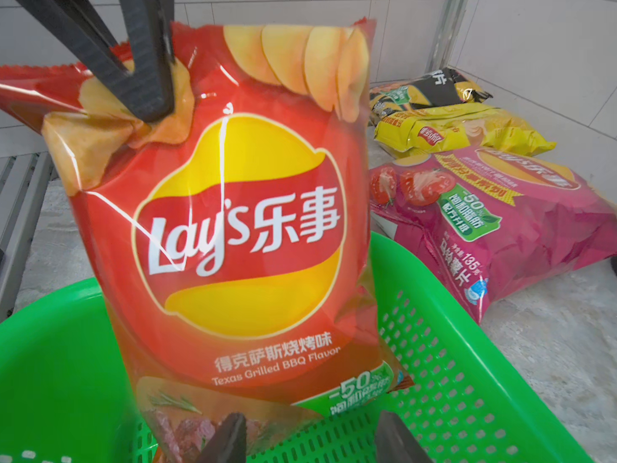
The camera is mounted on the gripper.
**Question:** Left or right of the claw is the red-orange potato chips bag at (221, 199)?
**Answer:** left

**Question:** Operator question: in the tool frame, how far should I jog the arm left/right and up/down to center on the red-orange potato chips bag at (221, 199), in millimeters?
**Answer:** left: 37 mm and up: 58 mm

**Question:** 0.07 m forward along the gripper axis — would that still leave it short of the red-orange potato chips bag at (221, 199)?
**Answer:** no

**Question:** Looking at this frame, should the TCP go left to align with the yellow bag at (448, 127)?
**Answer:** no

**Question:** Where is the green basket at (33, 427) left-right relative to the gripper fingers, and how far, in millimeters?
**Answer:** left: 156 mm

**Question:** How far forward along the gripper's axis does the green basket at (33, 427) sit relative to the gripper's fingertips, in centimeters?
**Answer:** about 3.8 cm

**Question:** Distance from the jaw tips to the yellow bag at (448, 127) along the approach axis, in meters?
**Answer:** about 0.348 m

